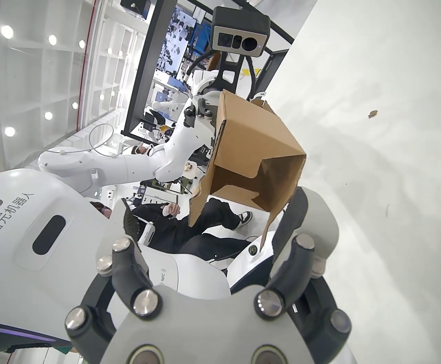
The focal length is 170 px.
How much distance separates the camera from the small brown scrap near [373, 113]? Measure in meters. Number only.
0.24

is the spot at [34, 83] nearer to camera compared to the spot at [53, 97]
Yes

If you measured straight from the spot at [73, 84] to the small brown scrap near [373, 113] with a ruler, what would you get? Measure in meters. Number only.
5.74

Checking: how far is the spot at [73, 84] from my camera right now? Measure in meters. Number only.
3.96

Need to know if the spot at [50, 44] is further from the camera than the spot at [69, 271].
Yes

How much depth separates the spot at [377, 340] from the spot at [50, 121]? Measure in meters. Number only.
3.54

